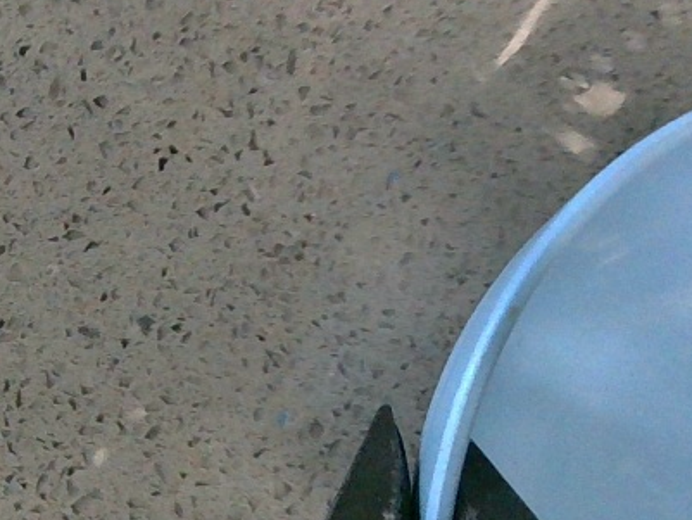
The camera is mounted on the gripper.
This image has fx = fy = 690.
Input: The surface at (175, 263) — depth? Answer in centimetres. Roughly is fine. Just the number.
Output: 14
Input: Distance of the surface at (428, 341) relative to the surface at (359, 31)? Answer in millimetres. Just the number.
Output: 71
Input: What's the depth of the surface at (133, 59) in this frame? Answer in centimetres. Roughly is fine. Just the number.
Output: 14
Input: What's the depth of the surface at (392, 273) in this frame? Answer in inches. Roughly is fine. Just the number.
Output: 6
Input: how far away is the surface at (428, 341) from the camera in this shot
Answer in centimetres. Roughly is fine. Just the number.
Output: 15
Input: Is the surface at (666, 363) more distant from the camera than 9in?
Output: no
